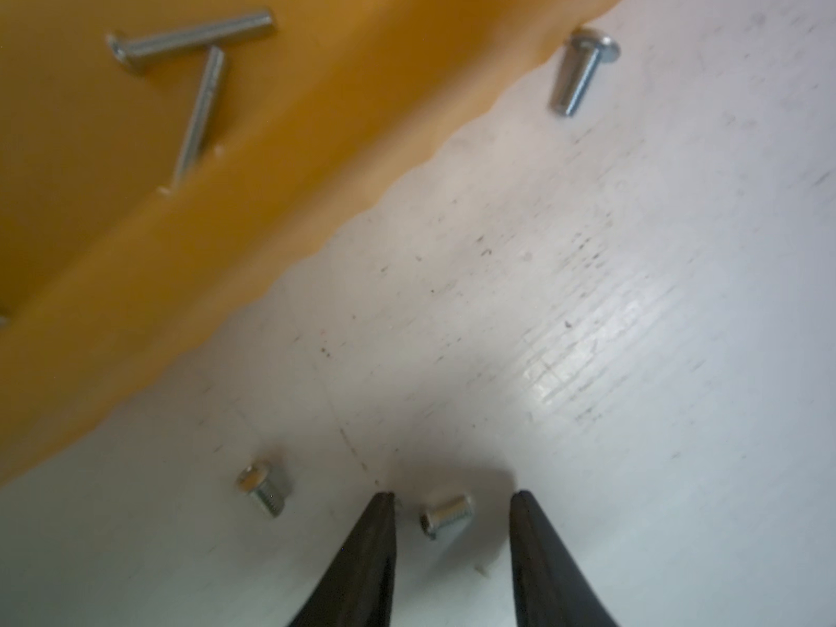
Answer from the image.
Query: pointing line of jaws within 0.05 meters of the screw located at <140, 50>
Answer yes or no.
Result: No
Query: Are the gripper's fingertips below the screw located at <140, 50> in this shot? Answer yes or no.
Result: Yes
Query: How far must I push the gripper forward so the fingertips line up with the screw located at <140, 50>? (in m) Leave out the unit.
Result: 0.028
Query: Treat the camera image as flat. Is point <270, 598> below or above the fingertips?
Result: Below
